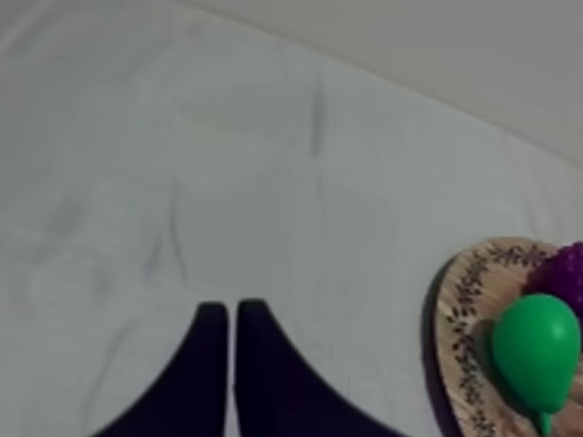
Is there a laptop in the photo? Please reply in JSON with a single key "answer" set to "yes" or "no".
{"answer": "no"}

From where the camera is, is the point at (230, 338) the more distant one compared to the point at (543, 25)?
Nope.

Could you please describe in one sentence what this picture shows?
A dark two-fingered gripper reaches over a pale, slightly wrinkled surface, with a round, patterned tan plate or board at the right edge holding a green rounded object and a purple bumpy one.

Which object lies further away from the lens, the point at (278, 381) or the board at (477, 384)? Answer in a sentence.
Of the point at (278, 381) and the board at (477, 384), the more remote from the camera is the board at (477, 384).

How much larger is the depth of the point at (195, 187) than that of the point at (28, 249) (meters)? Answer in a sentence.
The distance from the camera to the point at (195, 187) exceeds that to the point at (28, 249) by 0.089 m.

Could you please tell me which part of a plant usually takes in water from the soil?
The roots

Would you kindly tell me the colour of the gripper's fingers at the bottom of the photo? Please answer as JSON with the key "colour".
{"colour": "black"}

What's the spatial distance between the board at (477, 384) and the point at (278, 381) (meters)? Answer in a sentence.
A straight line from the board at (477, 384) to the point at (278, 381) would be 0.311 m long.

